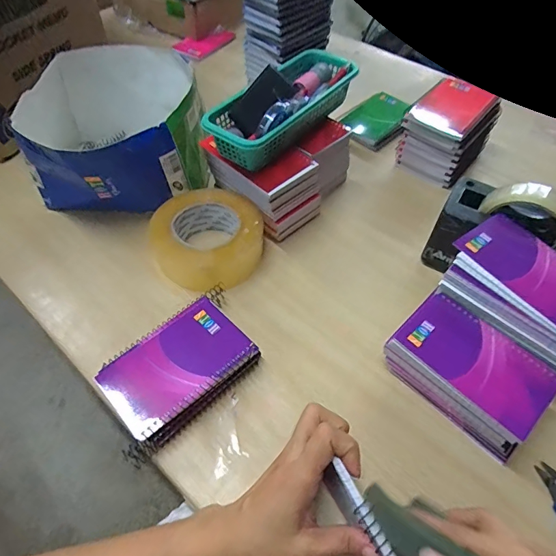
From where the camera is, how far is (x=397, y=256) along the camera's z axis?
1.765 feet

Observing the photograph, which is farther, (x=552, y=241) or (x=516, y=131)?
(x=516, y=131)

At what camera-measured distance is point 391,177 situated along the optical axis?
0.65 meters

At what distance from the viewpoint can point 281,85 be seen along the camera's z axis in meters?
0.52

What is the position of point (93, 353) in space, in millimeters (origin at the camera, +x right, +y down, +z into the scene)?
(-198, 81, 438)

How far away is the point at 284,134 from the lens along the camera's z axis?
1.584 feet

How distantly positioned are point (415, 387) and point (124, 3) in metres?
1.07

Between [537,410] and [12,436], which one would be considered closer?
[537,410]

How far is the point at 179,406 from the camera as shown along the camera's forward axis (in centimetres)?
37.3

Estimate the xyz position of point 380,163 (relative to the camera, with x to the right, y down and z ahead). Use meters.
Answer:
(0.168, -0.187, 0.664)

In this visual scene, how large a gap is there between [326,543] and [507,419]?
18.3 centimetres

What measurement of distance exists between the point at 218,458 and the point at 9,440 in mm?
1278

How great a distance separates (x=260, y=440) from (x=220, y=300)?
6.41 inches

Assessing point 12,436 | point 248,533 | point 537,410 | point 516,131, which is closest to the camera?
point 248,533

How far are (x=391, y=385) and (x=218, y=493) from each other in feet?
0.64

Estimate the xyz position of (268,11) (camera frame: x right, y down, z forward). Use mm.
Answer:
(-16, -433, 662)

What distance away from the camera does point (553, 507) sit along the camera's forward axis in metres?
0.35

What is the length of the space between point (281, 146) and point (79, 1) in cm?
49.9

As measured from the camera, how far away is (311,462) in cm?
29.0

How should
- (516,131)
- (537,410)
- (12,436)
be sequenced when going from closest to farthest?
(537,410)
(516,131)
(12,436)

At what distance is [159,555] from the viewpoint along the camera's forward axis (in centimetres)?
29.1

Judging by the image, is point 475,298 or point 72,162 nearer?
point 475,298

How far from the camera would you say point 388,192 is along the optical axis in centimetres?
62.7
